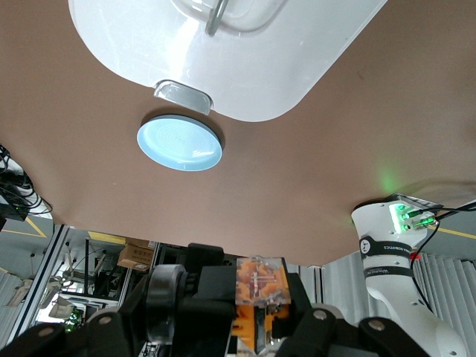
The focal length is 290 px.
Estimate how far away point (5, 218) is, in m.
1.16
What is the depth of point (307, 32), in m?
0.25
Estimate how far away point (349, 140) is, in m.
0.59
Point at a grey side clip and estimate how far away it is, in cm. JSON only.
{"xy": [182, 95], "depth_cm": 32.0}
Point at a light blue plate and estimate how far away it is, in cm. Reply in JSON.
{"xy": [180, 143], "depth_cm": 64.2}
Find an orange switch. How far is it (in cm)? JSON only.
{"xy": [259, 298], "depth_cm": 11.9}
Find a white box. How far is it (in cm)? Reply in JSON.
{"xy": [245, 59], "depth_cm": 27.7}
